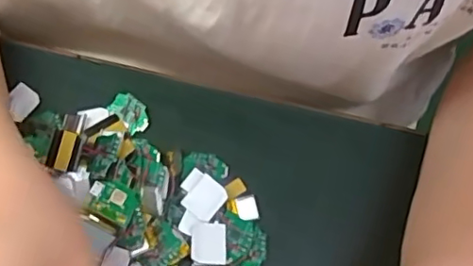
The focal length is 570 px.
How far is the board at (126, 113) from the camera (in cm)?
33.4
